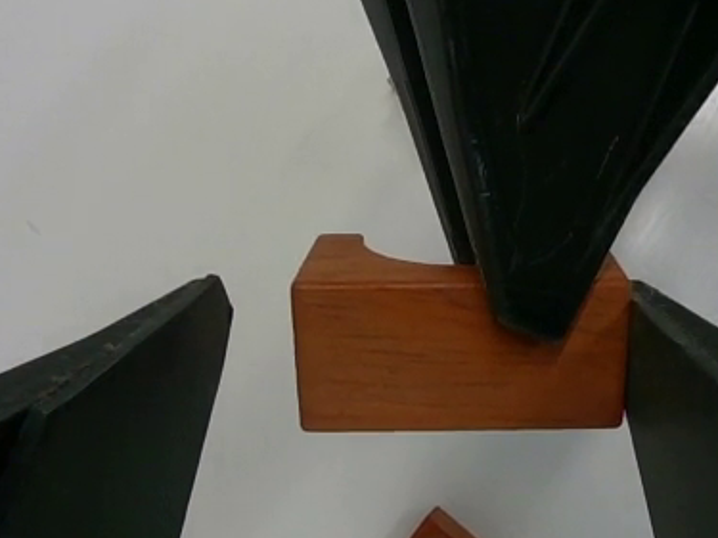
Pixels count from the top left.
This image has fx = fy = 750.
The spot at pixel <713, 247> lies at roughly 0.38 metres from the camera.
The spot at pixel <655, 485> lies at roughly 0.12 metres from the camera.
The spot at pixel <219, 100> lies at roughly 0.48 metres from the camera.
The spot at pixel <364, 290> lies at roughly 0.13 metres from the camera.
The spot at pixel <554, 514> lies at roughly 0.39 metres from the camera.
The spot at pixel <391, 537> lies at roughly 0.41 metres from the camera.
